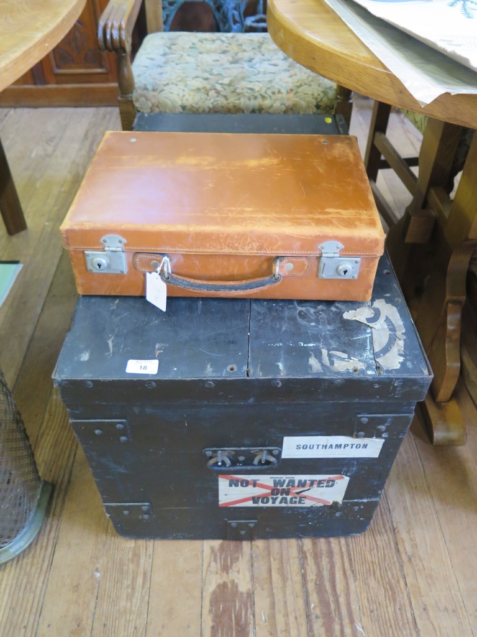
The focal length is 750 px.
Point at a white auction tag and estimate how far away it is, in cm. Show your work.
Location: (156, 290)
Edge pixels: (150, 272), (163, 311)
Size in pixels = sqrt((163 - 150)**2 + (311 - 272)**2) = 41 px
Physical size ~ 5.3 cm
Distance from the camera = focal length * physical size / size in pixels = 750 * 5.3 / 41 = 97.0 cm
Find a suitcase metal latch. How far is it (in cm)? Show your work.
Location: (108, 257)
Edge pixels: (88, 271), (125, 242)
Size in pixels = sqrt((125 - 88)**2 + (271 - 242)**2) = 47 px
Physical size ~ 5.9 cm
Distance from the camera = focal length * physical size / size in pixels = 750 * 5.9 / 47 = 94.1 cm
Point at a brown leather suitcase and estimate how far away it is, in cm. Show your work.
Location: (227, 216)
Edge pixels: (69, 213), (379, 221)
Size in pixels = sqrt((379 - 69)**2 + (221 - 213)**2) = 310 px
Physical size ~ 39.8 cm
Distance from the camera = focal length * physical size / size in pixels = 750 * 39.8 / 310 = 96.3 cm
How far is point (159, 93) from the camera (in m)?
1.40
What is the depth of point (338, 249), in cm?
93.7
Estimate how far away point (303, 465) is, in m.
1.02
